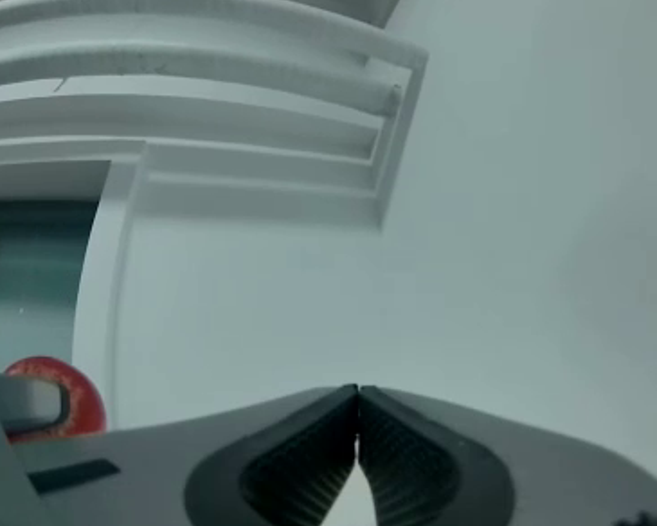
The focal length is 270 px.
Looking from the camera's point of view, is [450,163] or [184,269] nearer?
[450,163]

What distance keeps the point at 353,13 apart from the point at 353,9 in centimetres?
2.6

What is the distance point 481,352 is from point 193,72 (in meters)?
1.21

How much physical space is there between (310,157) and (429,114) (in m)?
0.54

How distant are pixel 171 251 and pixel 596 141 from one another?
44.37 inches

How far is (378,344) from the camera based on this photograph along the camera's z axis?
0.95 meters

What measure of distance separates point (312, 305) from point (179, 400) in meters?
0.51

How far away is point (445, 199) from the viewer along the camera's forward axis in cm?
72.2

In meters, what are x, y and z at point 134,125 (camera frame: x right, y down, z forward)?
(-0.803, -0.543, 0.922)

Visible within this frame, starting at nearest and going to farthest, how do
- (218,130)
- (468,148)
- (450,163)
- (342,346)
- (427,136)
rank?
(468,148) → (450,163) → (427,136) → (342,346) → (218,130)

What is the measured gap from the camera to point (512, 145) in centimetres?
49.4

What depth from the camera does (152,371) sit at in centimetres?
72.4

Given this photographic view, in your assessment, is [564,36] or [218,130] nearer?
[564,36]

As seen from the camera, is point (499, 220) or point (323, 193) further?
point (323, 193)

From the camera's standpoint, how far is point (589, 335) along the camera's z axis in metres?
0.34

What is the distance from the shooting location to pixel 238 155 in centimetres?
103.3

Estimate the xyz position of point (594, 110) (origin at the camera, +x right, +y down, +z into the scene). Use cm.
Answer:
(46.0, -26.6, 30.2)

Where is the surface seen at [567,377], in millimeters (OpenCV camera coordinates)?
(429, 217, 367)

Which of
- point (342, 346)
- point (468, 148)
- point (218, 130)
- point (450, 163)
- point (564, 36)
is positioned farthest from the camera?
point (218, 130)

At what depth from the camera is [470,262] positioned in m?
0.63

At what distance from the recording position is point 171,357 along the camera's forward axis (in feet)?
2.47

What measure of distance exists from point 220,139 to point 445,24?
945 mm

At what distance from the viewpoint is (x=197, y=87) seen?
903 mm
